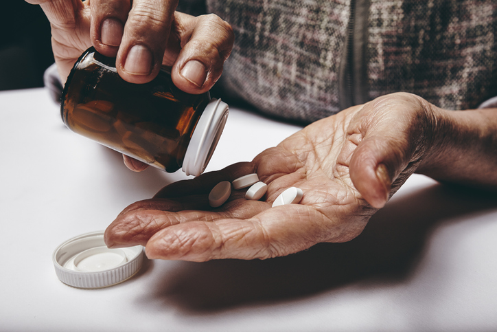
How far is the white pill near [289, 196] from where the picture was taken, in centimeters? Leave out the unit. 23.7
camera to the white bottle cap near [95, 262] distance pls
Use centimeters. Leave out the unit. 24.5
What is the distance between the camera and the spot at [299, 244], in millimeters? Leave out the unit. 221
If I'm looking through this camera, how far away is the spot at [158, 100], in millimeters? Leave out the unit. 226
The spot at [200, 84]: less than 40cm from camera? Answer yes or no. yes
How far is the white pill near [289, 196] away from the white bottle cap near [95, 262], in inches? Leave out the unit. 3.9
